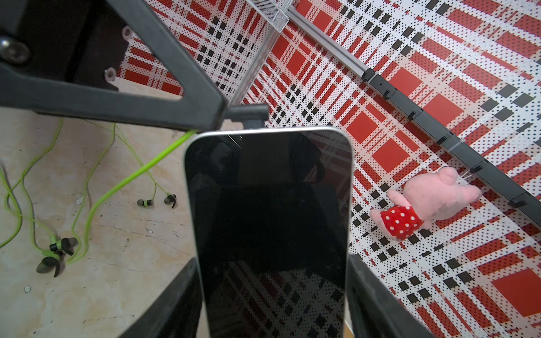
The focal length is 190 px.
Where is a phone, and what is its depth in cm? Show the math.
Location: (269, 180)
Edges: (193, 232), (348, 232)
Size in pixels = 348 − 193 = 155 px
Real size ≈ 6.8 cm
Distance = focal length × real size ÷ size in pixels = 190 × 6.8 ÷ 155 = 8.3 cm
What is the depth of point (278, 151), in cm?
7.8
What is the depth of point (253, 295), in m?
0.088
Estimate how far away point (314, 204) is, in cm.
8.2
